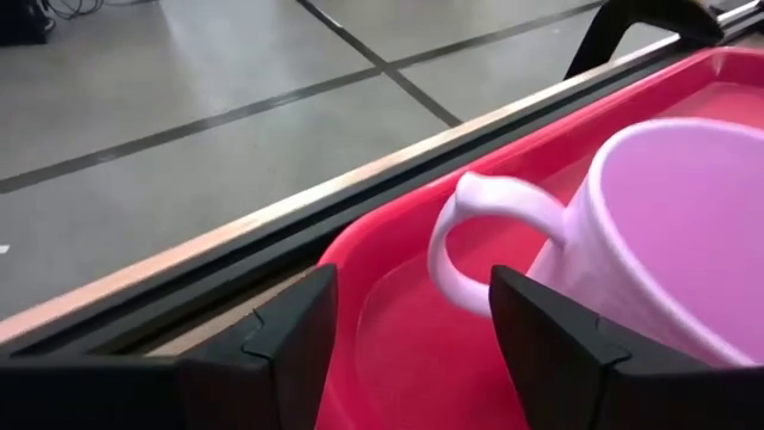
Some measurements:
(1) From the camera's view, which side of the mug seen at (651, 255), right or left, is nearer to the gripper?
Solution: Left
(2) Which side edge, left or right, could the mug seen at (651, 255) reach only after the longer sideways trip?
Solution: Left
